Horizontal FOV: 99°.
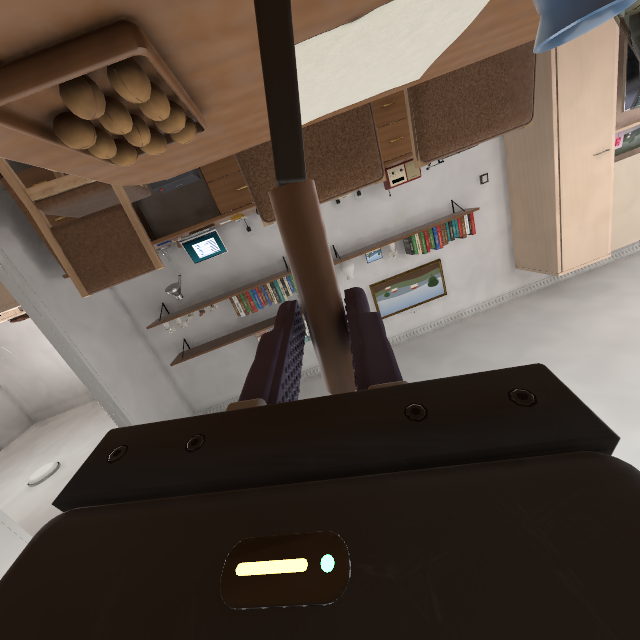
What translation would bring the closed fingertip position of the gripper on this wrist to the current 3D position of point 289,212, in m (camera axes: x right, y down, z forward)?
(-0.015, -0.038, -0.043)

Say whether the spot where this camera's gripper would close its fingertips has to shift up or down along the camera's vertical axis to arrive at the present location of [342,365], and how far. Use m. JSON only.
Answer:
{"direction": "down", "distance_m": 0.028}

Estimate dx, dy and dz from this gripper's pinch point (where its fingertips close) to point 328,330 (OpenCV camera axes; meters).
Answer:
(0.002, 0.011, -0.025)

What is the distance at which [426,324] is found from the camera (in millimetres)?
3104

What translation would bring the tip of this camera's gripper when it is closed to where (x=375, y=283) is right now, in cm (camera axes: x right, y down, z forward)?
(58.0, -37.7, 270.5)

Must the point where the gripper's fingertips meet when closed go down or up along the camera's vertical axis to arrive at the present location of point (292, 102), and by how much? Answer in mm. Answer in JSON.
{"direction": "up", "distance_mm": 71}

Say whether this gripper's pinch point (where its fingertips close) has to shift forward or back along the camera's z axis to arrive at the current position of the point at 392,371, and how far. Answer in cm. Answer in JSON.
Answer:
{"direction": "back", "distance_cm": 6.7}

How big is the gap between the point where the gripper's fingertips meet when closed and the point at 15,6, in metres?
0.28

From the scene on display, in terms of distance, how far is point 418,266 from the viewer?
9.411ft

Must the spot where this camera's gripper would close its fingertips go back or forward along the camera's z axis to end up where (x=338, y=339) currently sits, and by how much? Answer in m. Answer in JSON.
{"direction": "back", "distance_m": 0.022}

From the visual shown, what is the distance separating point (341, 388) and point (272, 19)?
0.14 meters

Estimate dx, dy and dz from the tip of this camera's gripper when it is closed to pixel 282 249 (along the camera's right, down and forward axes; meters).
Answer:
(-0.366, -0.679, 2.492)

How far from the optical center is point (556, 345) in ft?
7.34

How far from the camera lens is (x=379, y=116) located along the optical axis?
1.97 m

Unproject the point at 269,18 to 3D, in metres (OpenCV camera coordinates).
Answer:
(-0.016, -0.098, 0.089)

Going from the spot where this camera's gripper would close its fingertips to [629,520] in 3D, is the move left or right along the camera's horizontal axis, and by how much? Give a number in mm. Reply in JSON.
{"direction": "right", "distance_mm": 38}

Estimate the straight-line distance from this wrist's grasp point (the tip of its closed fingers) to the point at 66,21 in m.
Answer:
0.28

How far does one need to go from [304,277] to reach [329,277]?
1.1 cm

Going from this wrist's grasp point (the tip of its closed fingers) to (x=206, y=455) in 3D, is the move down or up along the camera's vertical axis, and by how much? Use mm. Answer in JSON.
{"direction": "down", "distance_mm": 36}
